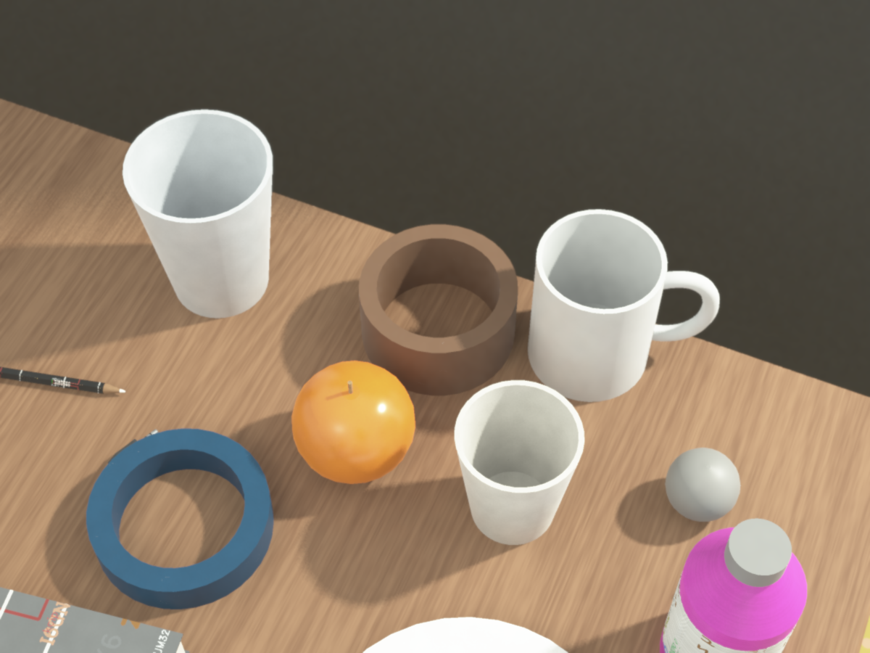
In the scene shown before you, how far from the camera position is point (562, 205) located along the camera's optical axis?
1.268 m

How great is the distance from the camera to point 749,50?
3.423 feet

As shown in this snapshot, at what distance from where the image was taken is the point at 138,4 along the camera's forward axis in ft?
4.245

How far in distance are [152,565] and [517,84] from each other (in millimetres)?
548

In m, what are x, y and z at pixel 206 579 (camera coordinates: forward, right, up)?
(0.794, -0.127, -0.140)

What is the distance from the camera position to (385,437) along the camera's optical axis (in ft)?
2.661

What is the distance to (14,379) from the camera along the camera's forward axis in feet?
2.927

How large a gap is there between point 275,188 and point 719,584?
835 mm

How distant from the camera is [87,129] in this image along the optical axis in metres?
1.017

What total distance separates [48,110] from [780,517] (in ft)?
3.123

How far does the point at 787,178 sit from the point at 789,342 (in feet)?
0.690

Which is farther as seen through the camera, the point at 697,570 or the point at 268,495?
the point at 268,495

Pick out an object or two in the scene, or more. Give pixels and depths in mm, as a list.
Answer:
- mug (603,278): 902 mm
- bottle (736,593): 693 mm

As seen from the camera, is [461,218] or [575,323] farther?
[461,218]

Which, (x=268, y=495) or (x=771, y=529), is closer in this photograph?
(x=771, y=529)

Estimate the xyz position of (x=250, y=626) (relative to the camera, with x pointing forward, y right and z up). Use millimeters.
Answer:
(803, -104, -168)

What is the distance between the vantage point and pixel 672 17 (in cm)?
104.9

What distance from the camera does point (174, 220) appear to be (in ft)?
2.702
